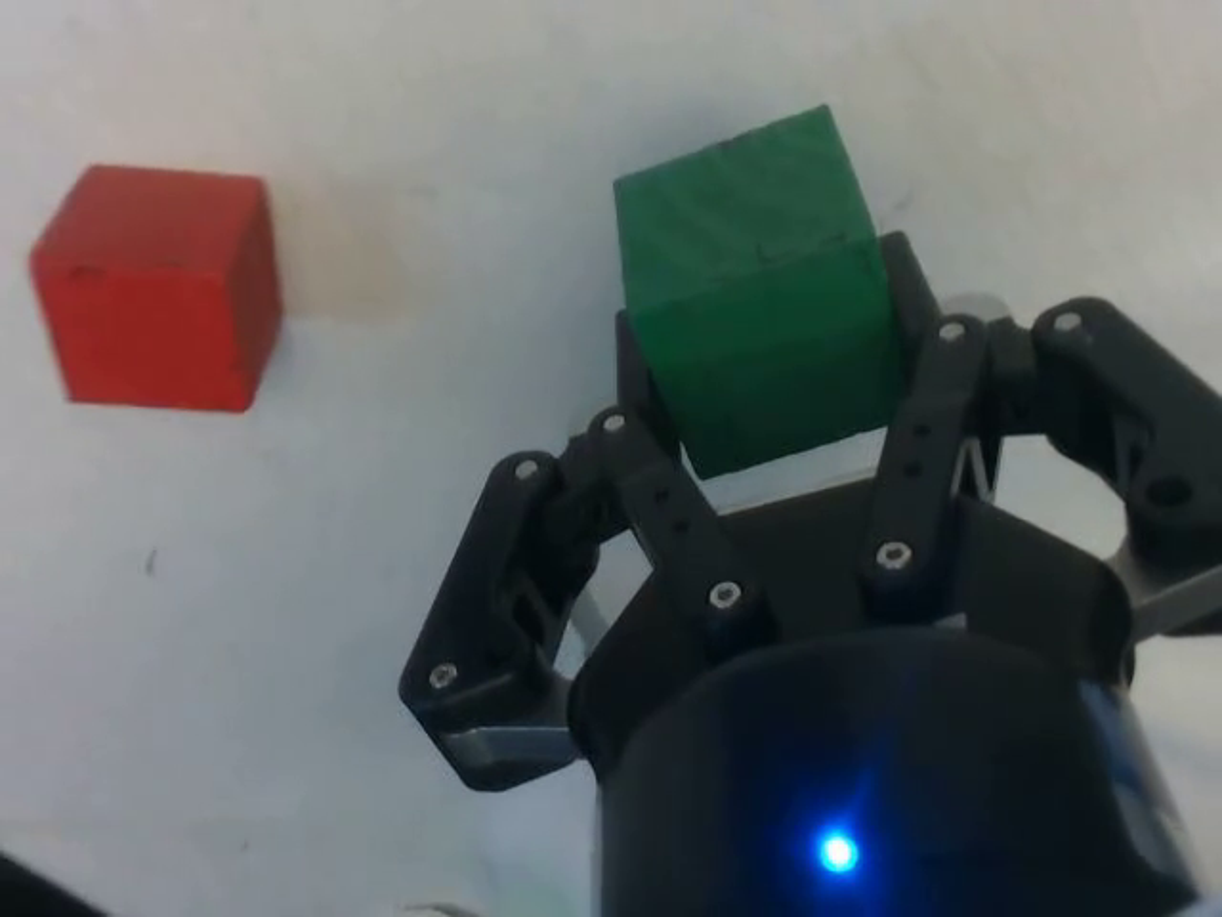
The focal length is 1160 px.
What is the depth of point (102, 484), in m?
0.41
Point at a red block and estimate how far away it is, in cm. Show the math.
Pixel: (159, 287)
Edge pixels: (32, 280), (281, 296)
Size in the image = √((281 - 32)² + (296 - 280)²) = 250 px
Physical size ≈ 7.0 cm
Distance = focal length × physical size / size in the image = 1160 × 7.0 / 250 = 32.5 cm
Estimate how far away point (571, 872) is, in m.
0.60
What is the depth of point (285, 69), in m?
0.31
